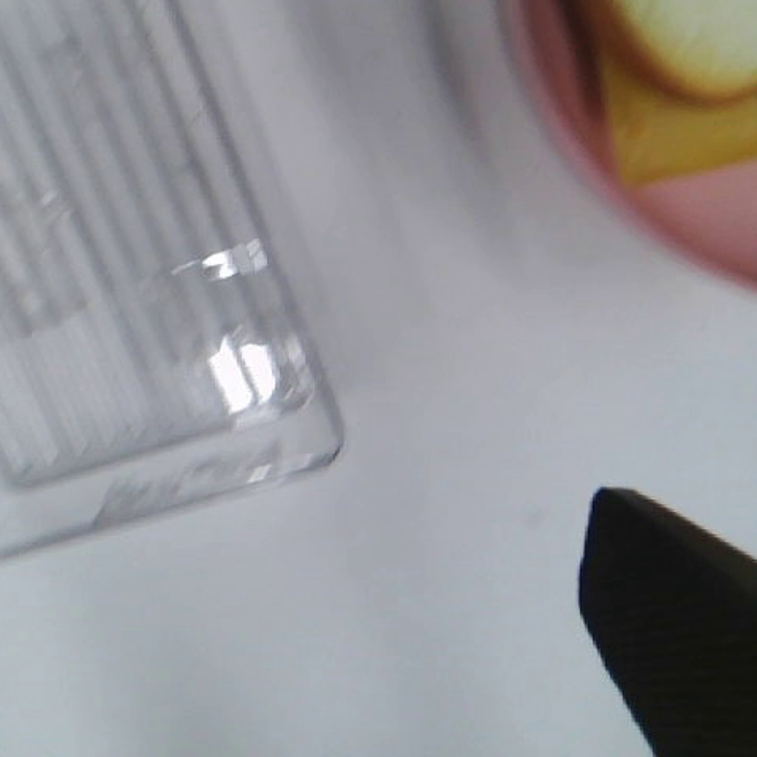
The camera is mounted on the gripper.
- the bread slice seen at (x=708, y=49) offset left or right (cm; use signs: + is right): +12.5
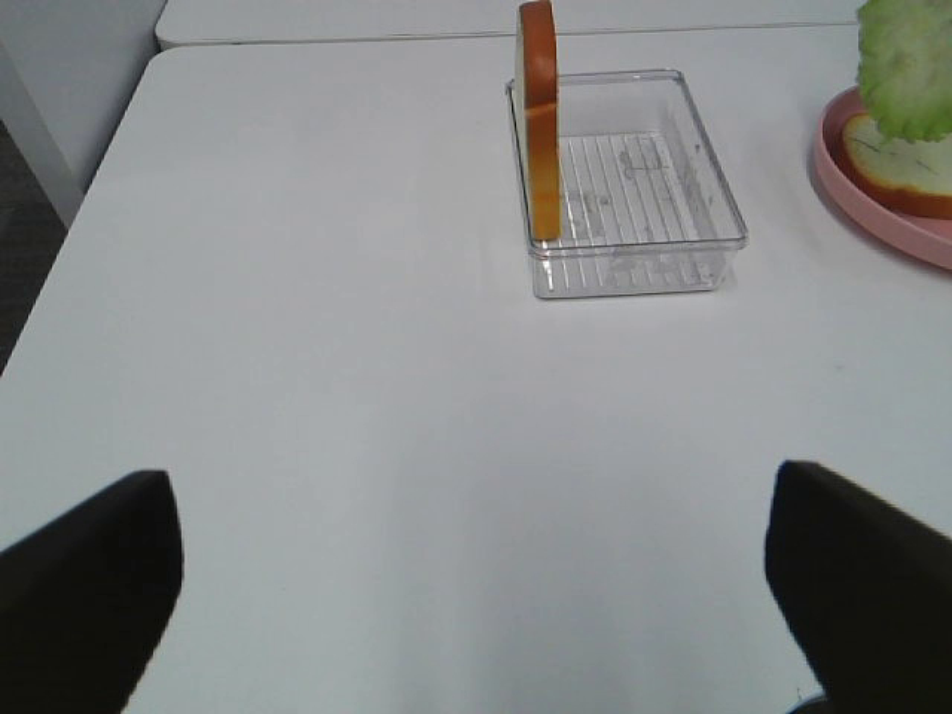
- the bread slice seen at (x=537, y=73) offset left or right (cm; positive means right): +4.3
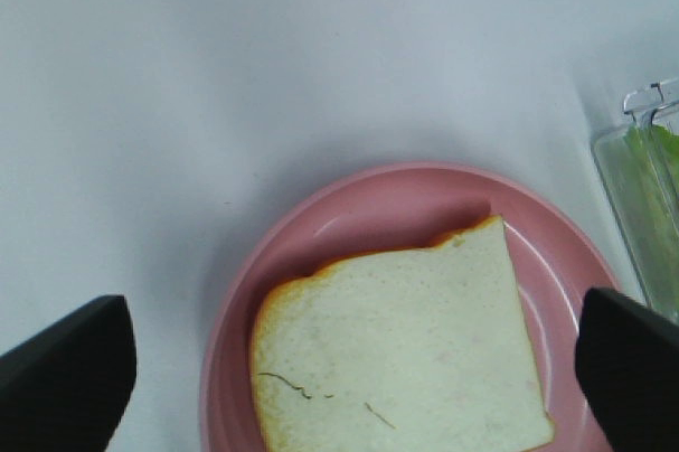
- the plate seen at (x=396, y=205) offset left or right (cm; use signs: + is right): +2.2
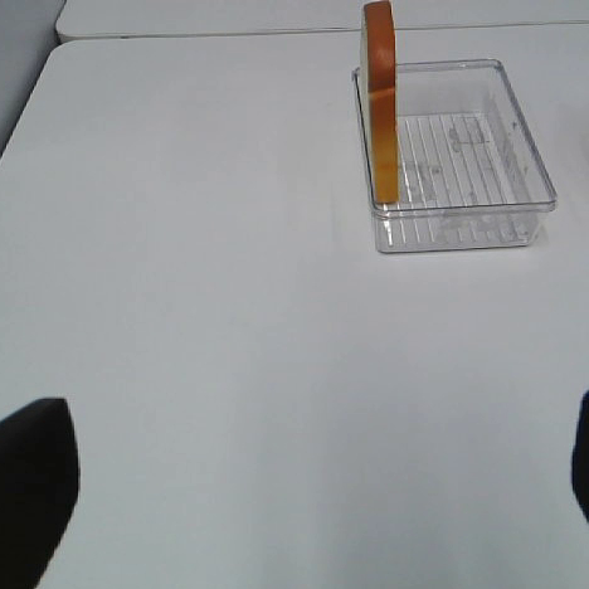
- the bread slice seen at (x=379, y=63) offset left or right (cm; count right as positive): +4.3
